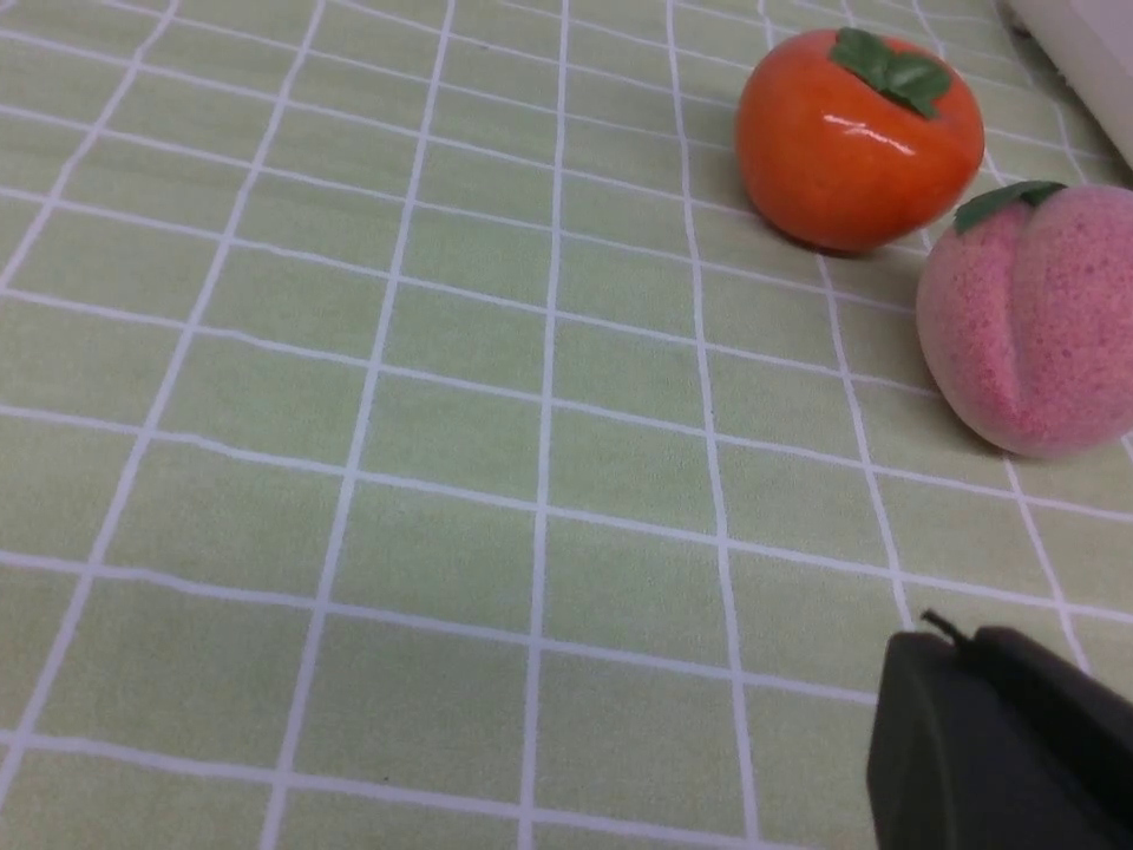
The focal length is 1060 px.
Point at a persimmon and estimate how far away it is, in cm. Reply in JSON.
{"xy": [858, 135], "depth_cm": 33.9}
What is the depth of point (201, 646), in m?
0.217
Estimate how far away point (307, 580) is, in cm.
23.3
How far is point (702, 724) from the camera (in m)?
0.232
